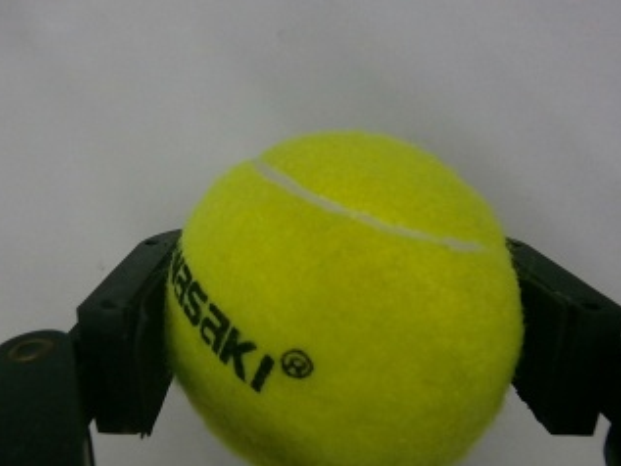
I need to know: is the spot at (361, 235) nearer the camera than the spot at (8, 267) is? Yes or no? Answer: yes
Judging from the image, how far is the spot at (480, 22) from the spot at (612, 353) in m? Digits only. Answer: 0.120
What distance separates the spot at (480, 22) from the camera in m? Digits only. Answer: 0.148
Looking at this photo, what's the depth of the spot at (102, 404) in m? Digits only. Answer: 0.068
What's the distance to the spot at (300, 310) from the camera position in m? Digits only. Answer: 0.060
